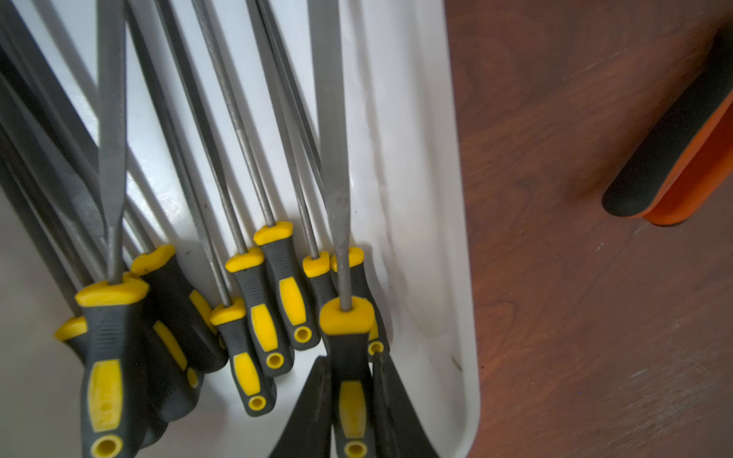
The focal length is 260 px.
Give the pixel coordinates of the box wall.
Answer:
(416, 197)

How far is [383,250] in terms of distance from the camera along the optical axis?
13.3cm

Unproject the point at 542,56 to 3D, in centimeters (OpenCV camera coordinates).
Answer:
(8.6, -7.3, 11.9)

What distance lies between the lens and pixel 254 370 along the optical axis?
125mm

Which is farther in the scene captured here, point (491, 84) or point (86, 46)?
point (491, 84)

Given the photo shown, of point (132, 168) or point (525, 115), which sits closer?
point (132, 168)

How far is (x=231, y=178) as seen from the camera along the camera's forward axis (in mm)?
107

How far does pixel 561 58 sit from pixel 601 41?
0.068 ft

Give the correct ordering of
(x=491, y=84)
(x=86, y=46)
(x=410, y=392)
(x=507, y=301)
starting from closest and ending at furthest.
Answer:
(x=86, y=46)
(x=491, y=84)
(x=410, y=392)
(x=507, y=301)

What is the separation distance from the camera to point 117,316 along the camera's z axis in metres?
0.09

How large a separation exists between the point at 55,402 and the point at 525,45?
0.24m

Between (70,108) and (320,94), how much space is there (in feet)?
0.29

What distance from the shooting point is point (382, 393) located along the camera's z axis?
73mm

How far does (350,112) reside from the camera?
108 mm

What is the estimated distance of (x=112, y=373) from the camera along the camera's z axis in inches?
3.32

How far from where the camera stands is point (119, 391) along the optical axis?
8.5 cm

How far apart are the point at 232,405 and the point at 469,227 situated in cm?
16.2

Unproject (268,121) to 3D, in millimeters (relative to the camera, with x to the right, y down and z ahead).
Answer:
(-36, -39, 104)
